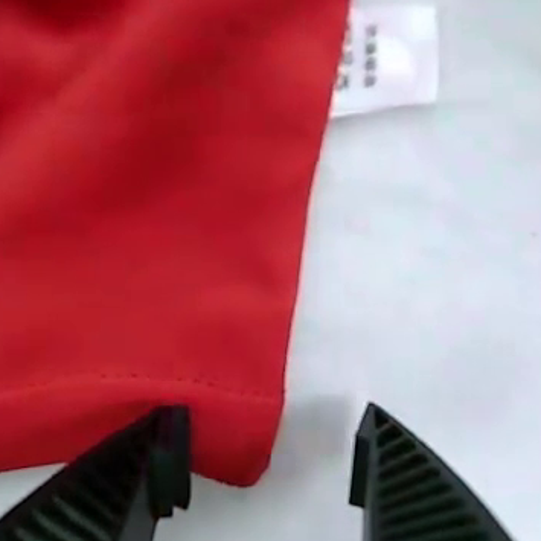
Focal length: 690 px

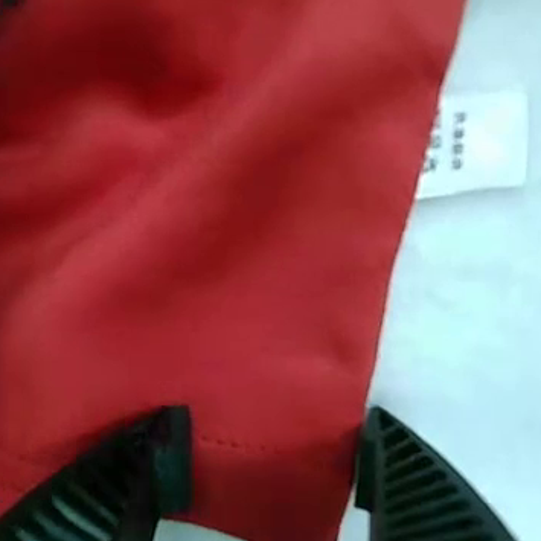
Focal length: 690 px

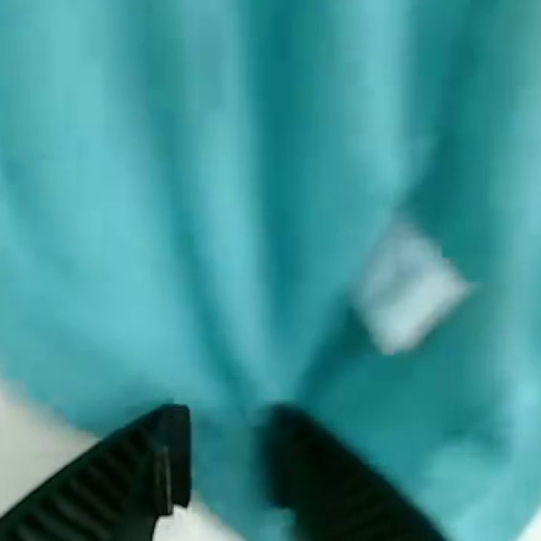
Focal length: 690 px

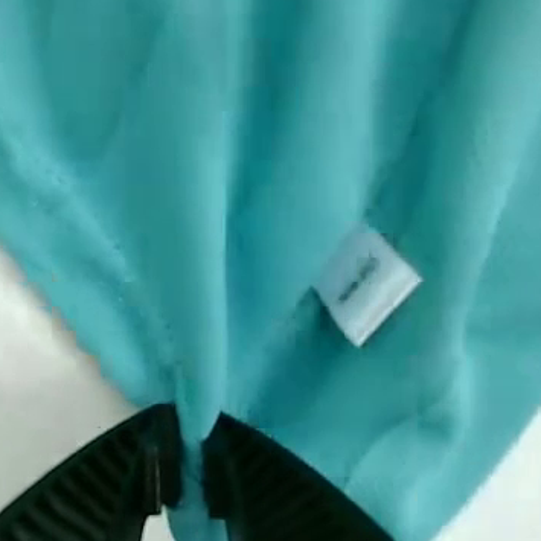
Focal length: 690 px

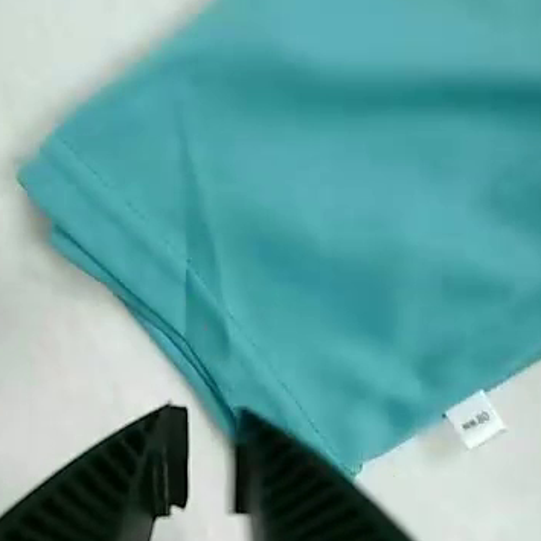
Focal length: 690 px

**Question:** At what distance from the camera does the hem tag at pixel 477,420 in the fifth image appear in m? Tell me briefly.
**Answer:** Estimated at 0.225 metres.

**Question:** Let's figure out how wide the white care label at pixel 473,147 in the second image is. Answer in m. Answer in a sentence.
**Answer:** That'd be about 0.014 metres.

